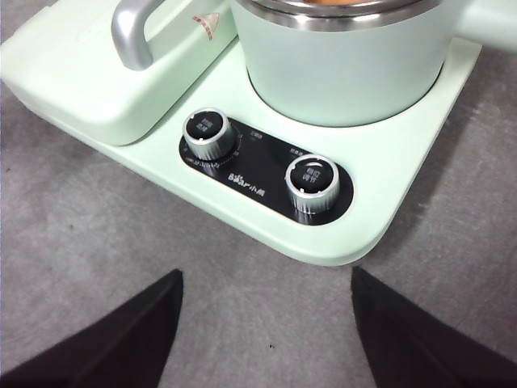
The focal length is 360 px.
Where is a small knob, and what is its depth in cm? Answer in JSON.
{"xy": [313, 174], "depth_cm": 22.3}
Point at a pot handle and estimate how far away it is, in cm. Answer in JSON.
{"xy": [487, 23], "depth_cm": 21.1}
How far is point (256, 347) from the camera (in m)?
0.249
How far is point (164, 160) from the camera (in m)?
0.268
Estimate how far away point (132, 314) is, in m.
0.090
